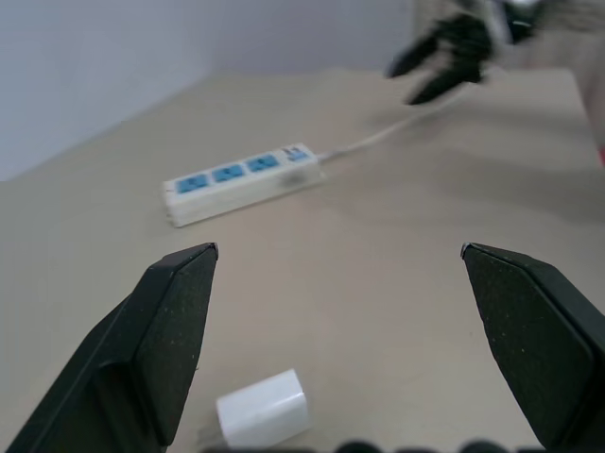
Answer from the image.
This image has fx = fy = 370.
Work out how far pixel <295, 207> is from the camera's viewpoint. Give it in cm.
40.5 centimeters.
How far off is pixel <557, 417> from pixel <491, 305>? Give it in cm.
2.8 centimeters.
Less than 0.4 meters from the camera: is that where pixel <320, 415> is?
Yes.
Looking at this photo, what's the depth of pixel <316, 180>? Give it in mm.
441 millimeters.
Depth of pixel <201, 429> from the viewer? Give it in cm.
22.7 centimeters.
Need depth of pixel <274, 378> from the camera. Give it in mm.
212 millimeters.
